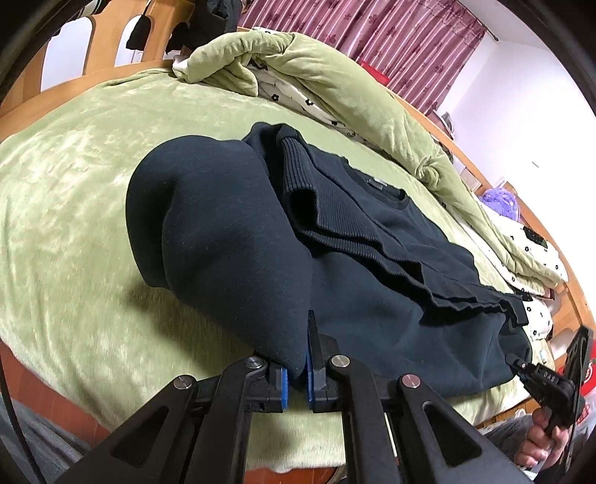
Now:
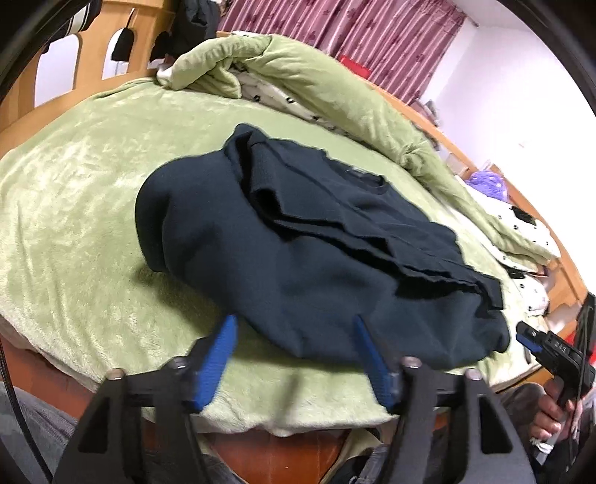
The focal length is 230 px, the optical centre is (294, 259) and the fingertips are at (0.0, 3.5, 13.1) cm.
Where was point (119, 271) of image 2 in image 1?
[108, 290]
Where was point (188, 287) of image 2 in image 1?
[191, 312]
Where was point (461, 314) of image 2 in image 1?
[487, 337]
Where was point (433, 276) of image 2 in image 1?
[459, 303]
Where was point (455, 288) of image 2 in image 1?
[479, 311]
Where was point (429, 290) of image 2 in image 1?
[454, 317]
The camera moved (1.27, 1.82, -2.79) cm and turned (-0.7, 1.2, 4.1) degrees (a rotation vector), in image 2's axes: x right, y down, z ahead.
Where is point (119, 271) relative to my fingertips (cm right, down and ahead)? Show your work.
In image 1: (108, 290)
Lens distortion: too large to triangulate
Estimated depth ≈ 13.9 cm
Right of the camera ≈ -13.5 cm
Down from the camera ≈ 0.9 cm
From the fingertips = (right, down, depth) - fingertips = (-13.5, 0.9, 13.9) - (0.0, 3.5, 13.1) = (-13.5, -2.6, 0.8) cm
Between the fingers? no
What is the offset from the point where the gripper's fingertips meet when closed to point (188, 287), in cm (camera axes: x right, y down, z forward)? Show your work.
In image 1: (191, 312)
Lens distortion: too large to triangulate
Estimated depth ≈ 16.0 cm
Right of the camera ≈ -8.0 cm
Down from the camera ≈ 2.2 cm
From the fingertips = (right, down, depth) - fingertips = (-8.0, 2.2, 16.0) - (0.0, 3.5, 13.1) = (-8.0, -1.3, 2.9) cm
Between the fingers? no
